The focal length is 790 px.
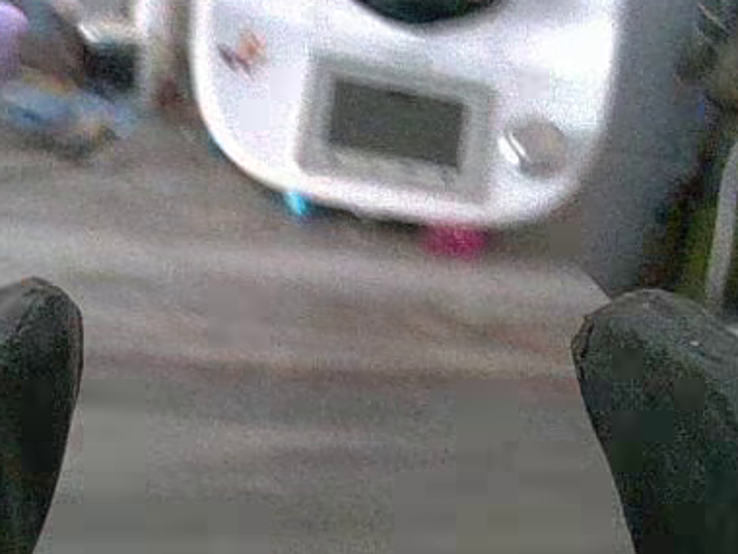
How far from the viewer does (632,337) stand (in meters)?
0.093

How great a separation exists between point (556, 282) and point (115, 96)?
0.379m

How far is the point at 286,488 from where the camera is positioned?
262mm

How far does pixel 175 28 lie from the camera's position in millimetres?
681

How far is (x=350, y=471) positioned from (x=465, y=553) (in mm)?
48

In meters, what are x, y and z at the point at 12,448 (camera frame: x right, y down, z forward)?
(-0.036, 0.017, 0.073)

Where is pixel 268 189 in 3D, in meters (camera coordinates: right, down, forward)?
(-0.071, -0.061, 0.533)

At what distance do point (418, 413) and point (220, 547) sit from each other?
11.7 cm

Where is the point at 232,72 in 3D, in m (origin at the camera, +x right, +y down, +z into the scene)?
(-0.090, -0.133, 0.496)

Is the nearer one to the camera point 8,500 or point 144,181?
point 8,500

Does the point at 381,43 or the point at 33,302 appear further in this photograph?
the point at 381,43

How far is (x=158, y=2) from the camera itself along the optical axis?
2.157 ft

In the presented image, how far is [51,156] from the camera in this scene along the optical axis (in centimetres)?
49.6

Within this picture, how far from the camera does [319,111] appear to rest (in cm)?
50.0

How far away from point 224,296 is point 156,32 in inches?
14.59

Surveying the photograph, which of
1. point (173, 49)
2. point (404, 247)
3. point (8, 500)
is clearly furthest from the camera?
point (173, 49)

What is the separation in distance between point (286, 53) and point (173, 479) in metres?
0.333

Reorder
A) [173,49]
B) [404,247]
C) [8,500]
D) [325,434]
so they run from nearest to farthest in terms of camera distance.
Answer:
[8,500], [325,434], [404,247], [173,49]

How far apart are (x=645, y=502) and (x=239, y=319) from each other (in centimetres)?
28.6

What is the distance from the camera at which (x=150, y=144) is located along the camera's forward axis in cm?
56.3

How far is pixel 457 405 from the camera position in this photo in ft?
1.109

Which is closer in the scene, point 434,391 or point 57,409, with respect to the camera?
point 57,409

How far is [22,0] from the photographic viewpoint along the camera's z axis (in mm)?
671
